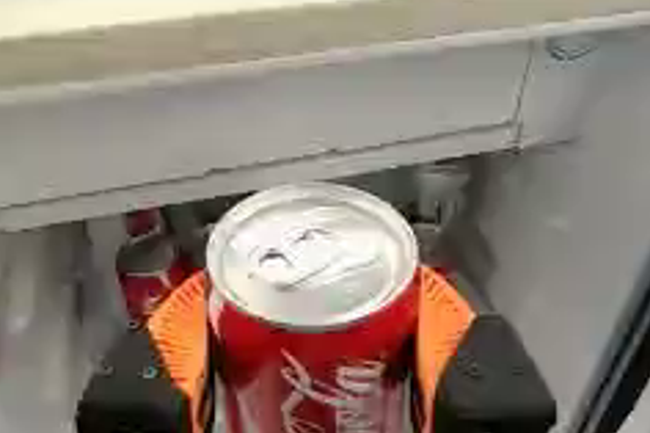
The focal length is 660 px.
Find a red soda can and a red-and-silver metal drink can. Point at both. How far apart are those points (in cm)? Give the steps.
Red soda can: at (150, 266), depth ≈ 54.0 cm
Red-and-silver metal drink can: at (309, 260), depth ≈ 17.3 cm
Difference across the image ≈ 13.8 cm
Depth difference = 54.0 − 17.3 = 36.7 cm
Distance = √(difference across the image² + depth difference²) = √(13.8² + 36.7²) = 39.2 cm
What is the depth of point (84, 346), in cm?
56.3
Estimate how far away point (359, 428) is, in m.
0.178
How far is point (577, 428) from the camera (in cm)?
52.3
